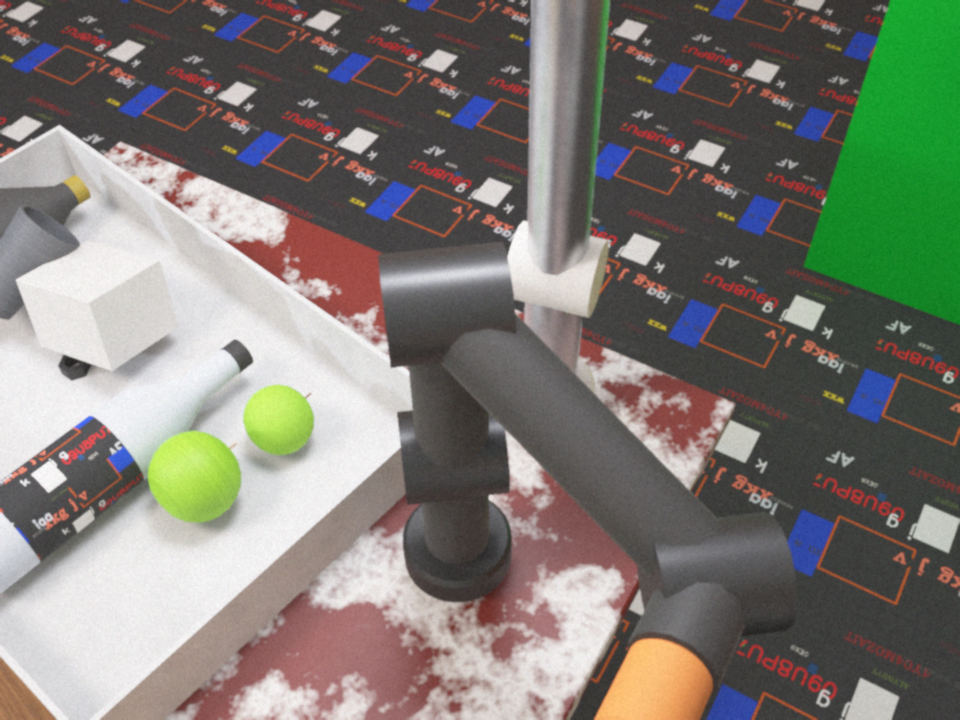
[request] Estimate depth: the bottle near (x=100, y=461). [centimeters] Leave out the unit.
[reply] 90.9
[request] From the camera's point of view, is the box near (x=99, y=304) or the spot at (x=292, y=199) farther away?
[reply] spot at (x=292, y=199)
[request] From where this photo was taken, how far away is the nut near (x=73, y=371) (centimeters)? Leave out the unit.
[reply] 104.3
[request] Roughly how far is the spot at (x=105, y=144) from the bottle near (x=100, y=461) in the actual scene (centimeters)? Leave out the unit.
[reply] 151.3
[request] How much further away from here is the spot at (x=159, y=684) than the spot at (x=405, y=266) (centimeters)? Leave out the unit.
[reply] 17.0
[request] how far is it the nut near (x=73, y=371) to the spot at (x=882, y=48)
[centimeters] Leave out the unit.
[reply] 126.4
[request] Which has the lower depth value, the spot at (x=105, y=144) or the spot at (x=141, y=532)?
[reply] spot at (x=141, y=532)
